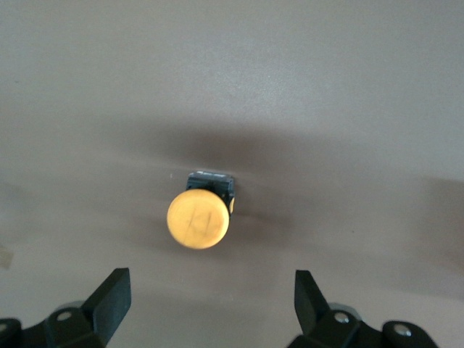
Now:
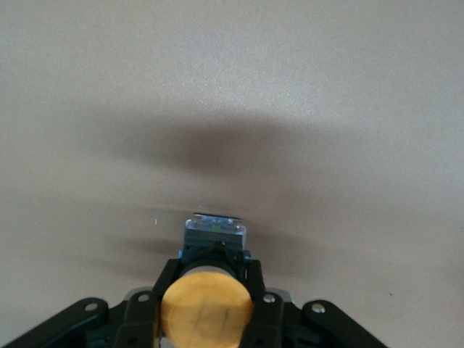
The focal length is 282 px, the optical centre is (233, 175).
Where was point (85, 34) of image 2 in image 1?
[119, 35]
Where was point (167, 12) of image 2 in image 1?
[178, 18]
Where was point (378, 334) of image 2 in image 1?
[344, 264]
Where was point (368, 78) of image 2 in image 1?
[327, 63]
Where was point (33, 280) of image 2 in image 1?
[79, 224]
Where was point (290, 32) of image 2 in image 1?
[268, 30]
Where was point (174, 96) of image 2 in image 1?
[184, 79]
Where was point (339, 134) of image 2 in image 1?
[307, 106]
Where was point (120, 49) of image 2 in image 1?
[145, 46]
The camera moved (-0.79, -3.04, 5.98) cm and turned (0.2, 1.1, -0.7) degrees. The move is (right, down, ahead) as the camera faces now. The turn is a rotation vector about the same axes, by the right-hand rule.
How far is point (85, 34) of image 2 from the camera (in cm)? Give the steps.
In image 1: (119, 35)
Lens distortion: small
With the camera's turn undone = (119, 35) rotated by (-0.2, -1.1, 0.7) degrees = (115, 34)
Shift in x = 115 − 85 = 30 px
Pixels from centre = 115 − 233 = -118 px
Depth = (focal length × move right − pixels from centre × move ahead) / shift = (282 × (-0.79) − (-118) × 5.98) / 30 = (-222.78 − (-705.64)) / 30 = 482.86 / 30 = 16.1 cm
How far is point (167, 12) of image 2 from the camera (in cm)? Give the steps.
In image 1: (178, 18)
Lens distortion: small
With the camera's turn undone = (178, 18) rotated by (-0.2, -1.1, 0.7) degrees = (174, 18)
Shift in x = 174 − 167 = 7 px, too small to triangulate
Depth by eye ≈ 16.0 cm
